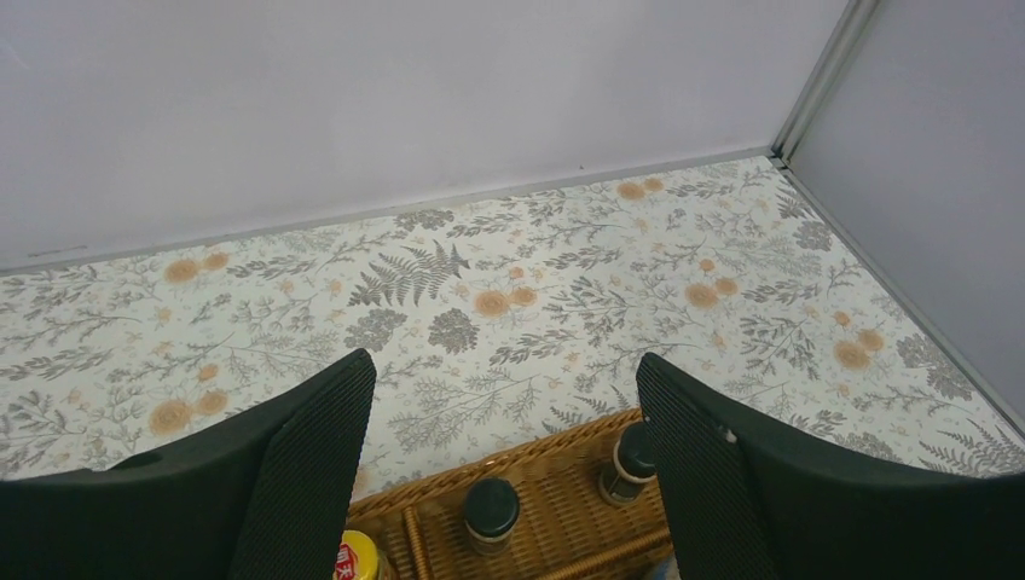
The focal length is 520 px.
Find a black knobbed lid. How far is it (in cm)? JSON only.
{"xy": [488, 506], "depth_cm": 37.6}
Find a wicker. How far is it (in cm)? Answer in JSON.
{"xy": [582, 538], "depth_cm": 46.4}
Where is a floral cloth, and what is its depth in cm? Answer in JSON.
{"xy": [507, 299], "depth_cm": 63.7}
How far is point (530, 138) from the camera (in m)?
0.720
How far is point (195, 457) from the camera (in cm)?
7.4
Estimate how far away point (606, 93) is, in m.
0.696
